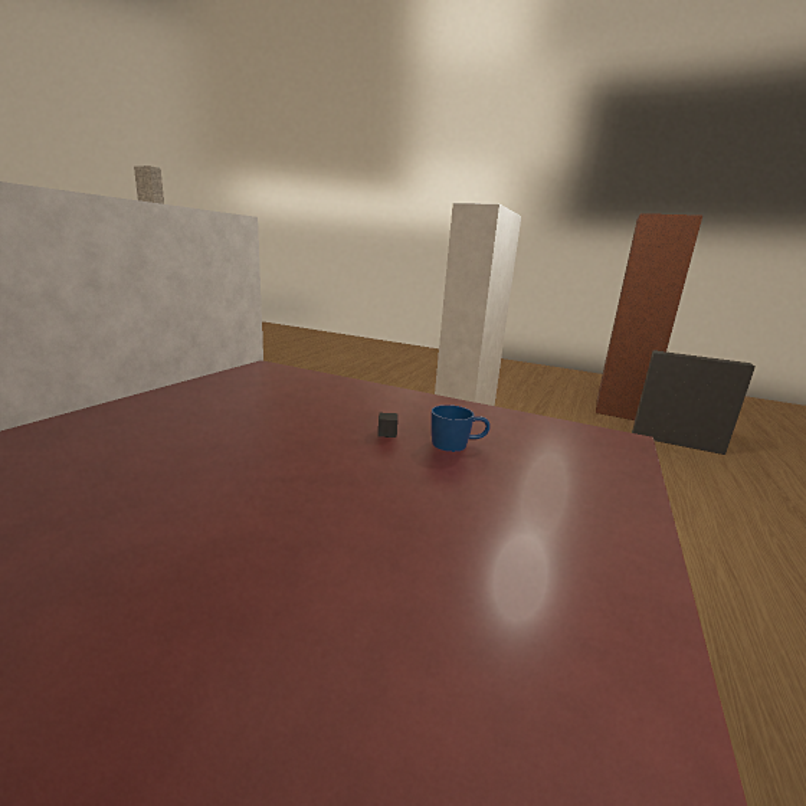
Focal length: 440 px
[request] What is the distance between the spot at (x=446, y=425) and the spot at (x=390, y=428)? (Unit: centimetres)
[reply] 13
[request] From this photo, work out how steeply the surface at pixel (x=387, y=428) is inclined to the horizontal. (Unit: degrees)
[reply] 89
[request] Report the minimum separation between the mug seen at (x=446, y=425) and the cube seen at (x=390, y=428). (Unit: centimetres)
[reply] 7
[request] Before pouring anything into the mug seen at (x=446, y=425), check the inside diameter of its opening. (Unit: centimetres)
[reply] 8
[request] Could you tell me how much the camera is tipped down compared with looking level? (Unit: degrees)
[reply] 19
